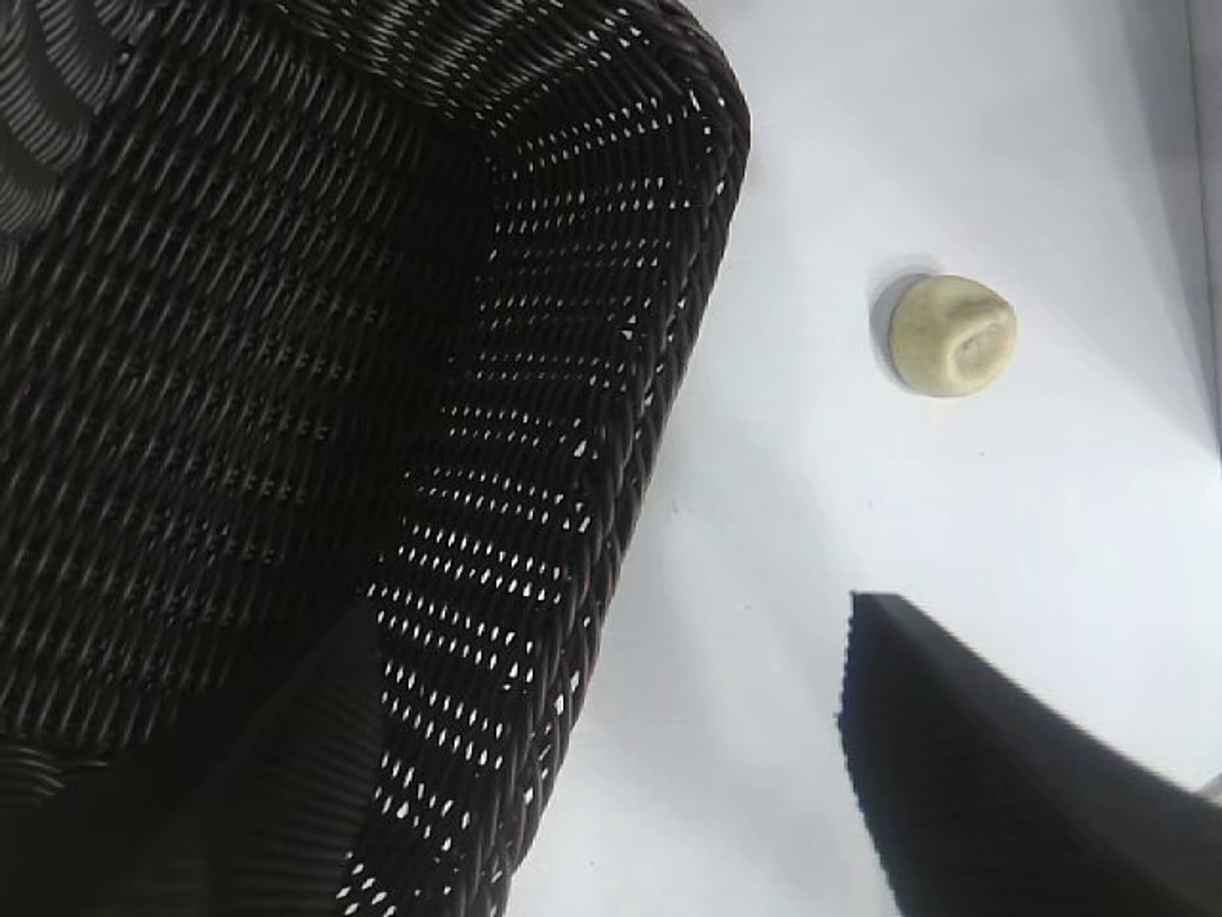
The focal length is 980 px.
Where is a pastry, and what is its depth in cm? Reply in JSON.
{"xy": [951, 335], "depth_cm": 42.0}
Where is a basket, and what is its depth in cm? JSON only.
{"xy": [285, 381], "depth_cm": 30.5}
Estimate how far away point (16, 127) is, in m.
0.24
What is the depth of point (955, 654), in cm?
10.5
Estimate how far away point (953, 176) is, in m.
0.47
